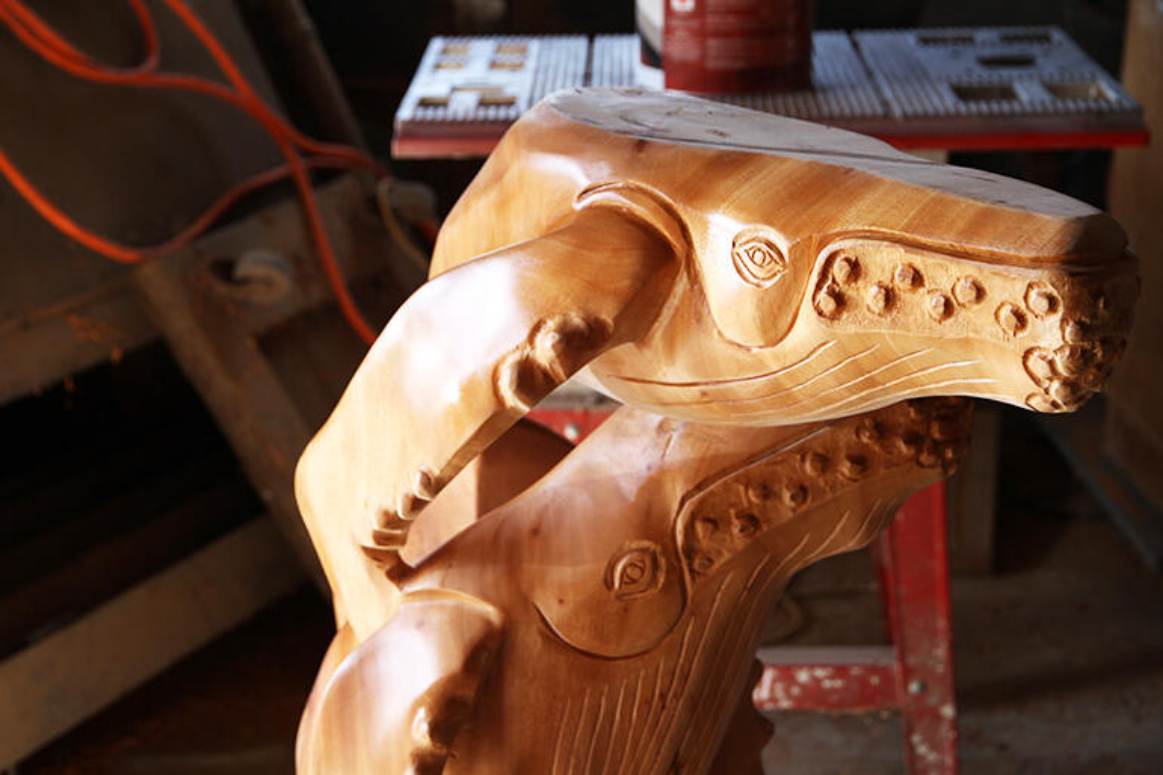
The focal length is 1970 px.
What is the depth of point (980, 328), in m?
1.260
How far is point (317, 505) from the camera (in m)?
1.476
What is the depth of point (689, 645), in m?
1.534
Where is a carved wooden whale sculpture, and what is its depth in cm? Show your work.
Location: (707, 301)
Edges: (308, 446), (1106, 216)
Apparent span = √((1106 − 308)² + (446 − 216)²) = 830 px
Real span ≈ 56.0 cm
Depth = focal length × real span ÷ apparent span = 1970 × 56.0 ÷ 830 = 132.9 cm
